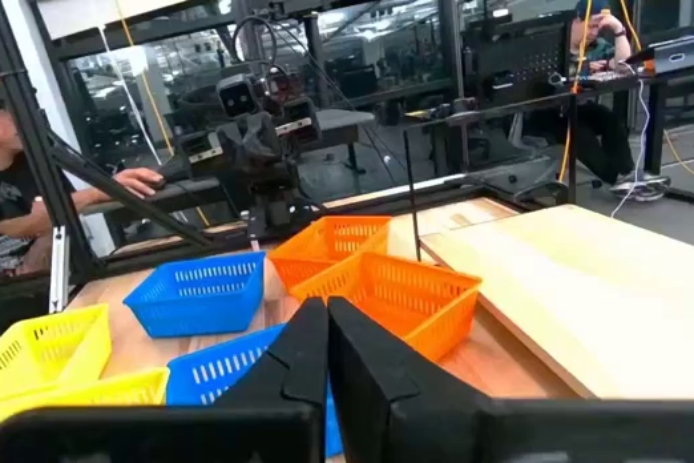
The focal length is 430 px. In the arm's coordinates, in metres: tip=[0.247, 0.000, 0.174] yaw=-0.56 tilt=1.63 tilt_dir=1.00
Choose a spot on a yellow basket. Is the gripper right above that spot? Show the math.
Yellow basket: at (136, 390)
Where the gripper would land: below the picture
Gap right in the picture ~ -0.171 m
Gap up in the picture ~ 0.210 m
Picture right, in the arm's axes = (cos(yaw), sin(yaw)) = (cos(-0.56), sin(-0.56)) = (0.847, -0.531)
Picture up, in the arm's axes = (-sin(yaw), cos(yaw)) = (0.531, 0.847)
Move = gap right * picture right + gap up * picture up = -0.171 * (0.847, -0.531) + 0.210 * (0.531, 0.847) = (-0.033, 0.269) m
Target = tip + move = (0.247, 0.000) + (-0.033, 0.269) = (0.214, 0.269) m
Distance to move = sqrt((-0.033)**2 + 0.269**2) = 0.271 m
Lined up (within 0.02 m)? 0.271 >= 0.02, so no
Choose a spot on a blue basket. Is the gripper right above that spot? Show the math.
Blue basket: at (197, 298)
Where the gripper would land: below the picture
Gap right in the picture ~ -0.139 m
Gap up in the picture ~ 0.341 m
Picture right, in the arm's axes = (cos(yaw), sin(yaw)) = (cos(-0.56), sin(-0.56)) = (0.847, -0.531)
Picture up, in the arm's axes = (-sin(yaw), cos(yaw)) = (0.531, 0.847)
Move = gap right * picture right + gap up * picture up = -0.139 * (0.847, -0.531) + 0.341 * (0.531, 0.847) = (0.063, 0.363) m
Target = tip + move = (0.247, 0.000) + (0.063, 0.363) = (0.310, 0.363) m
Distance to move = sqrt(0.063**2 + 0.363**2) = 0.368 m
Lined up (within 0.02 m)? 0.368 >= 0.02, so no
